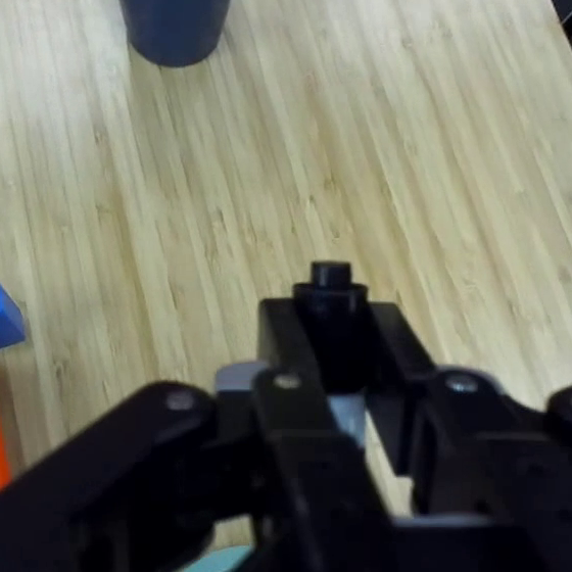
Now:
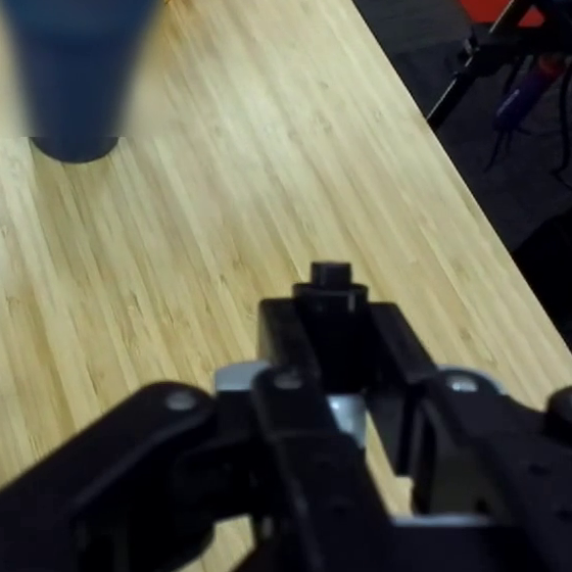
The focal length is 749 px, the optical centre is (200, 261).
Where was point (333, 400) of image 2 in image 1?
moved
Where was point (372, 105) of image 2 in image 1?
[501, 8]
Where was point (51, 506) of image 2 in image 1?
on the gripper
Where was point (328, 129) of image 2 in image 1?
[446, 35]
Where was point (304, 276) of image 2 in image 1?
[398, 200]
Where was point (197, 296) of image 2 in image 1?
[284, 215]
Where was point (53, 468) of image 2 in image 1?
on the gripper
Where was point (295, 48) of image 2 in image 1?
out of view
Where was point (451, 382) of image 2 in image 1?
on the gripper
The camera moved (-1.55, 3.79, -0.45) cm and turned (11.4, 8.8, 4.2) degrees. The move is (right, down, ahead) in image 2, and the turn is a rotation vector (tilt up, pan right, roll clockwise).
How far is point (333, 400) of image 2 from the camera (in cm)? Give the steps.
Same point in image 1: it moved, so can't triangulate
Depth ≈ 16.1 cm
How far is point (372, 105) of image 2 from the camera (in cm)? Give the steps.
Same point in image 1: (501, 8)
Lens distortion: small
With the camera's turn undone = (501, 8) rotated by (-11.4, -8.8, -4.2) degrees = (351, 158)
Disparity in y = 158 − 105 = 53 px
Pixels from centre = 158 − 261 = -103 px
Depth = (focal length × move down − pixels from centre × move ahead) ÷ disparity = (749 × 3.79 − (-103) × (-0.45)) ÷ 53 = (2838.71 − 46.35) ÷ 53 = 2792.36 ÷ 53 = 52.7 cm
